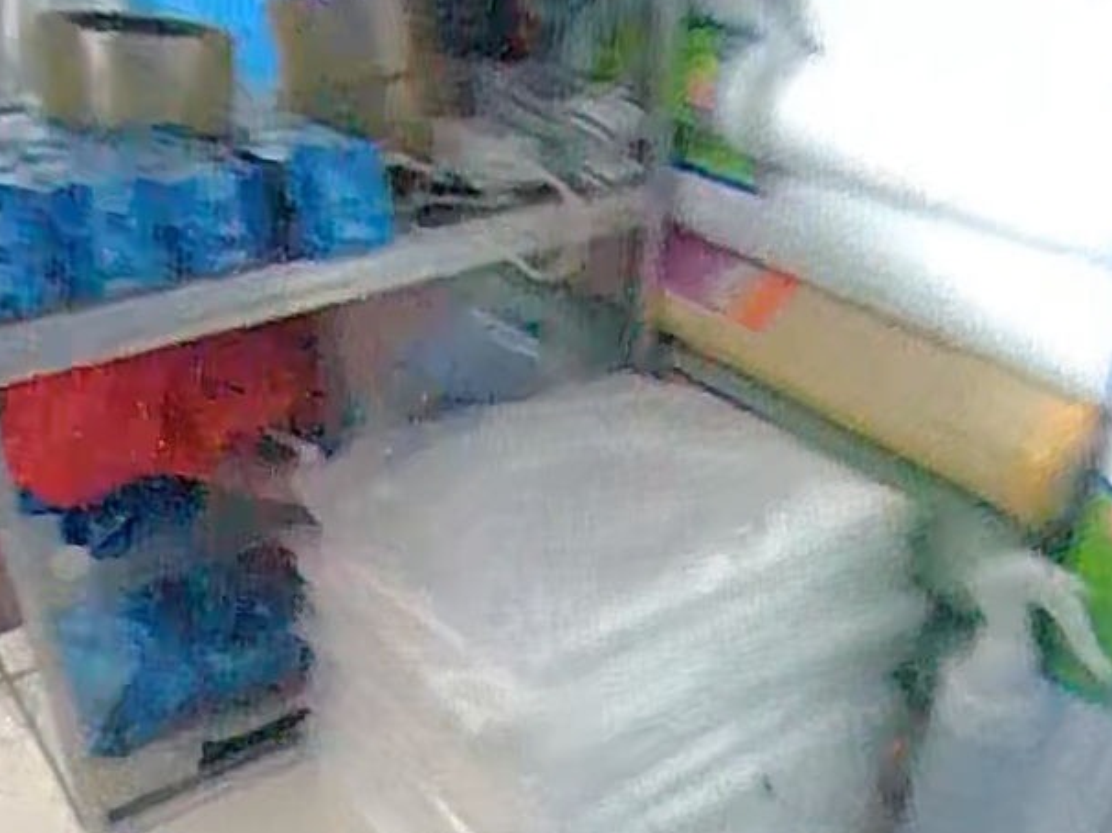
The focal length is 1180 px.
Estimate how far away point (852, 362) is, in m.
0.66
